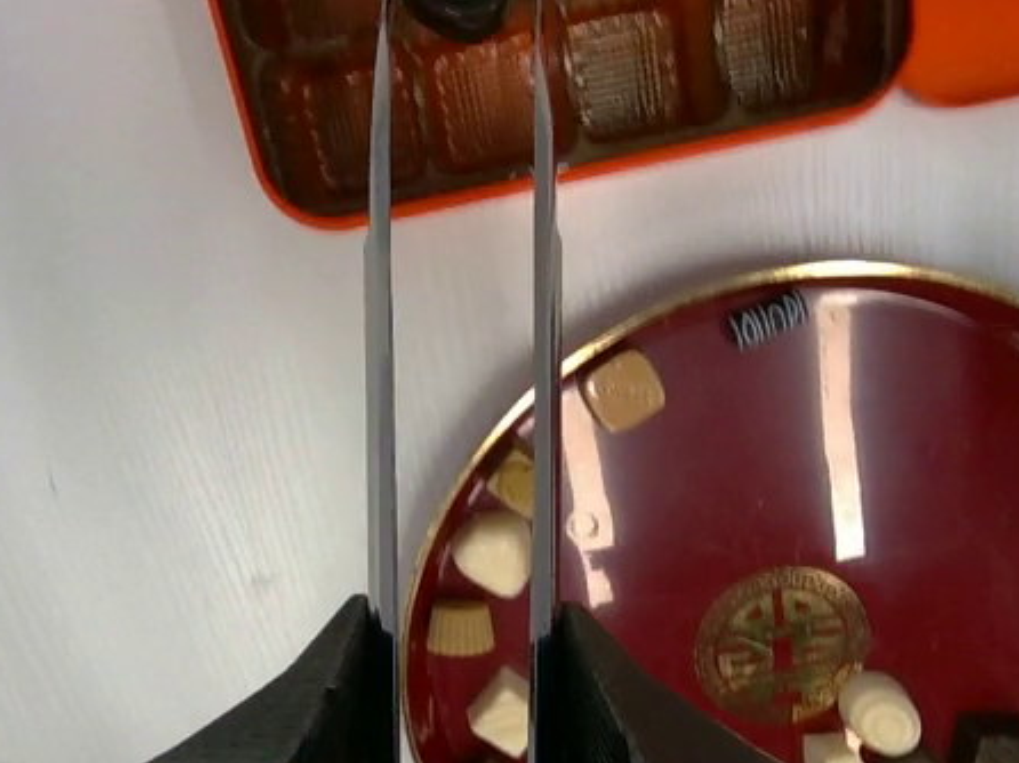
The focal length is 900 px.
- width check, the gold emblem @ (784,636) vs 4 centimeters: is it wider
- Yes.
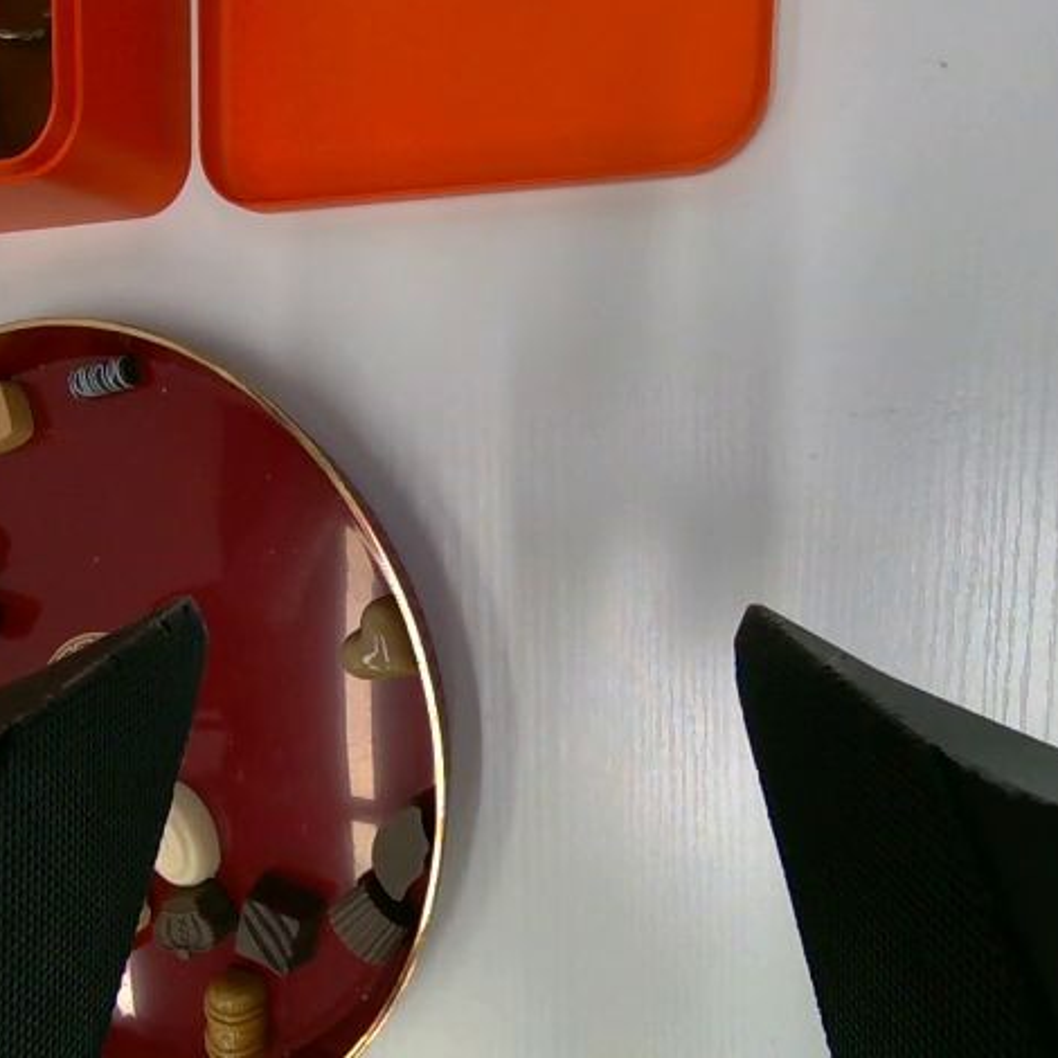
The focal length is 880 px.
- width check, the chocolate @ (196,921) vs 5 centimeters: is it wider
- No.
